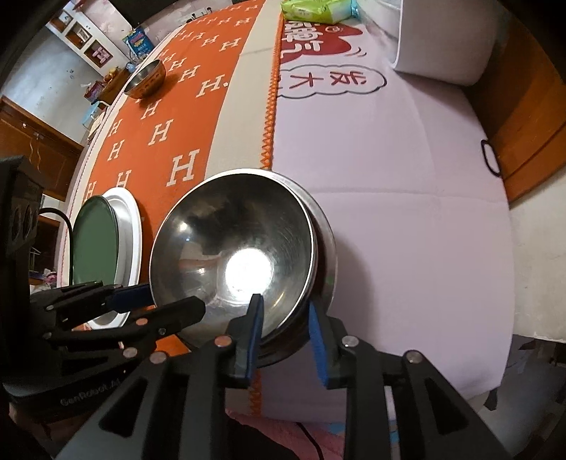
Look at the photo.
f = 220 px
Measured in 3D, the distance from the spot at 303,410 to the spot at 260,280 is 14 centimetres.
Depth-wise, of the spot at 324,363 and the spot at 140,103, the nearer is the spot at 324,363.
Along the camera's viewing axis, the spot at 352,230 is 19 centimetres out.
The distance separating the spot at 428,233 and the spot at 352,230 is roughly 8 centimetres.
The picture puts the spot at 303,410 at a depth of 16 centimetres.
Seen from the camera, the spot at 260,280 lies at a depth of 17 centimetres.
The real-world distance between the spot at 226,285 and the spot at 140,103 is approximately 49 centimetres.
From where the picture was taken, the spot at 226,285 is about 17 centimetres away.
